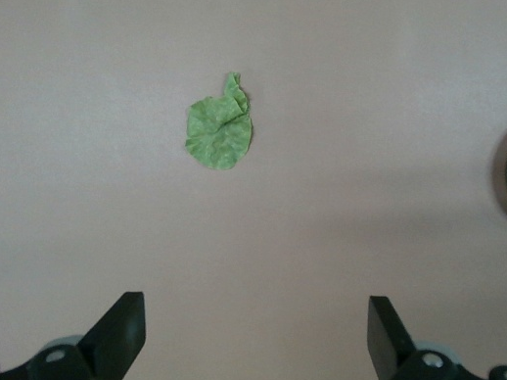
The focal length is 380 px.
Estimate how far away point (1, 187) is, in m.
0.599
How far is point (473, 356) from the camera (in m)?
0.635
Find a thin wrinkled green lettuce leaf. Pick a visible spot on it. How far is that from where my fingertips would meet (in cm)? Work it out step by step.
Where the fingertips would meet: pixel (257, 314), depth ≈ 16.4 cm
Thin wrinkled green lettuce leaf: pixel (217, 122), depth ≈ 58.6 cm
Ahead = object depth − fingertip depth = 58.6 − 16.4 = 42.2 cm
Right of the fingertips ≈ -8.7 cm
Down from the fingertips ≈ -13.6 cm
Distance = √(ahead² + right² + down²) = √(42.2² + (-8.7)² + (-13.6)²) = 45.2 cm
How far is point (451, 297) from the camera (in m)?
0.627
